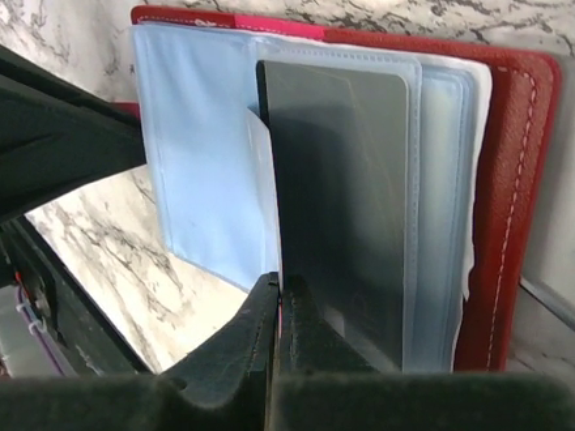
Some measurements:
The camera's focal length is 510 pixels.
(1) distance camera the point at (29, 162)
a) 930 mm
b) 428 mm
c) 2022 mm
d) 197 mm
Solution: d
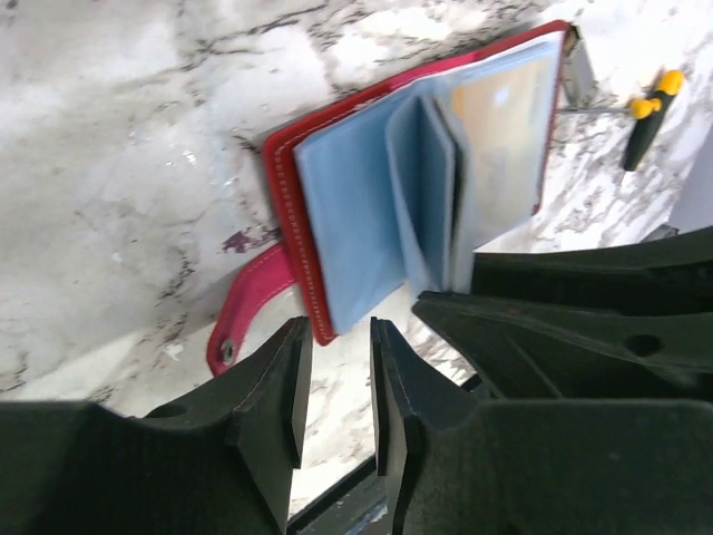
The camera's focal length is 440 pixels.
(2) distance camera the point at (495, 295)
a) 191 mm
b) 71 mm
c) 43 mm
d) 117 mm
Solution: a
